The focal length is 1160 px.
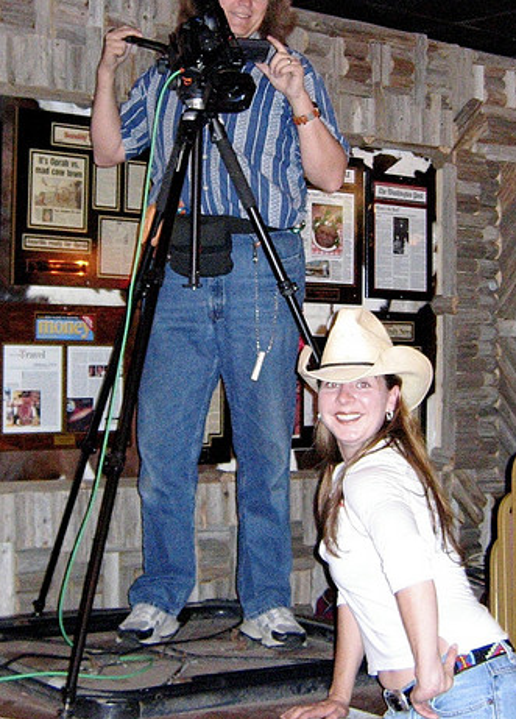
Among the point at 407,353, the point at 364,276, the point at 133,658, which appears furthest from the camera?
the point at 364,276

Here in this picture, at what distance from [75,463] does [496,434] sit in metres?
1.84

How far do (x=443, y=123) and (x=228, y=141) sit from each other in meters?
1.99

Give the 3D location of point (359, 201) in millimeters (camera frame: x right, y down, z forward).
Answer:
(383, -596, 4369)

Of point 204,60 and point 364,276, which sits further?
point 364,276

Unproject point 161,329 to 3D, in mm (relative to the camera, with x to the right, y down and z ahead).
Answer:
(-242, -74, 2887)

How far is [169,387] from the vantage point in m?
2.86

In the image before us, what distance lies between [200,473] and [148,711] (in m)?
1.65

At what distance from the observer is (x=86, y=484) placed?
12.0 ft

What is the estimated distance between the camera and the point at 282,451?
289 centimetres

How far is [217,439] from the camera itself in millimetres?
3979

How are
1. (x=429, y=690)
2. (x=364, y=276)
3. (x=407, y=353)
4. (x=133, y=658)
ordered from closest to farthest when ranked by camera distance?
(x=429, y=690)
(x=407, y=353)
(x=133, y=658)
(x=364, y=276)

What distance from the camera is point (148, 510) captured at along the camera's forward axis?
9.49ft

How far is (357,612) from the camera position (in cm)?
216

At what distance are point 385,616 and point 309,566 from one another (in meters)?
2.06

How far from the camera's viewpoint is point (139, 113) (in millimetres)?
3037

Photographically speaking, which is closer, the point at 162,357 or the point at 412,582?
the point at 412,582

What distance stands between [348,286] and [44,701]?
2343 mm

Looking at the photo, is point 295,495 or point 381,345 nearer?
point 381,345

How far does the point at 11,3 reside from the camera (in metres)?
3.57

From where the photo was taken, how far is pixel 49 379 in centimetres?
363

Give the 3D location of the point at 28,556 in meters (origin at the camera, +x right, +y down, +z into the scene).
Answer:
(-0.70, 0.60, 3.54)

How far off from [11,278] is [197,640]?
4.24 ft
